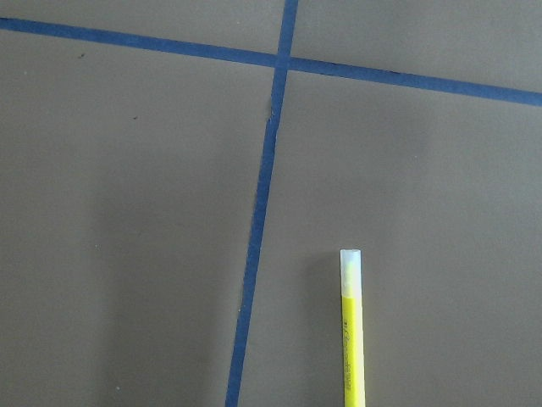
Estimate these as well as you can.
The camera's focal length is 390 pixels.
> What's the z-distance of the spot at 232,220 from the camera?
Approximately 314 mm.
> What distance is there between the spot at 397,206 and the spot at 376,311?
Approximately 86 mm.
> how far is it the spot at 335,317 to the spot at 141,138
Approximately 211 mm.
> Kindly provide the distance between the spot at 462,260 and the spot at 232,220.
Approximately 187 mm.
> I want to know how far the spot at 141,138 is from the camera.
Approximately 314 mm.
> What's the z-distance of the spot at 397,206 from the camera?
Approximately 312 mm.
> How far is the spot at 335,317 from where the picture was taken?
Approximately 315 mm.
